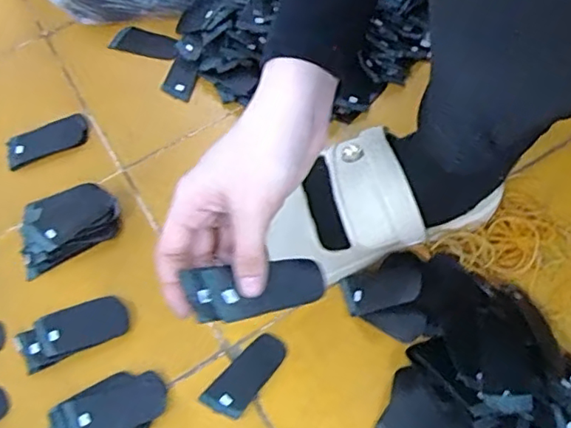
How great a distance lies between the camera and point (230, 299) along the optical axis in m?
0.339

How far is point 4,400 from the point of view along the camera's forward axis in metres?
0.444

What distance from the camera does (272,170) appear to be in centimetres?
31.2

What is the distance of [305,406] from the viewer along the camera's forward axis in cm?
43.1

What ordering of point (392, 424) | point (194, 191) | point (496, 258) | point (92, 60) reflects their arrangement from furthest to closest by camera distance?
point (92, 60) > point (496, 258) > point (392, 424) > point (194, 191)

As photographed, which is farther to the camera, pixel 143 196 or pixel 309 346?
pixel 143 196

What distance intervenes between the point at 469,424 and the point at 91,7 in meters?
0.516

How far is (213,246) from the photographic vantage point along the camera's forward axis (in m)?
0.359

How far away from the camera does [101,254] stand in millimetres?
494

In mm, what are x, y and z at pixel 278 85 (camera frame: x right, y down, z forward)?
(-4, -72, 317)

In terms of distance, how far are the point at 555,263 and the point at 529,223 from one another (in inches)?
1.59

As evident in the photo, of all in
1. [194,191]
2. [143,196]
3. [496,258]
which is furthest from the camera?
[143,196]

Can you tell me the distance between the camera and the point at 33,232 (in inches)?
19.01

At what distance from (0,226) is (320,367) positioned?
317 millimetres

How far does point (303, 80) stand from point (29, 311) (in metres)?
0.316

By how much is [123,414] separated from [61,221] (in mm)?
173

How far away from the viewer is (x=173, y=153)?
1.765 ft

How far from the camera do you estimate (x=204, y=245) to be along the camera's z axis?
1.164ft

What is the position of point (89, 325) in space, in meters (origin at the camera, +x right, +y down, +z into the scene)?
(-0.160, 0.091, 0.459)

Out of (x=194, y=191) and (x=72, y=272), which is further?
(x=72, y=272)

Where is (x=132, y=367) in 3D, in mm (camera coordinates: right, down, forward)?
(-122, 123, 449)

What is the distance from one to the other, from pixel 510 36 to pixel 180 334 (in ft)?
1.076

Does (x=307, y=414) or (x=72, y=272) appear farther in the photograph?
(x=72, y=272)
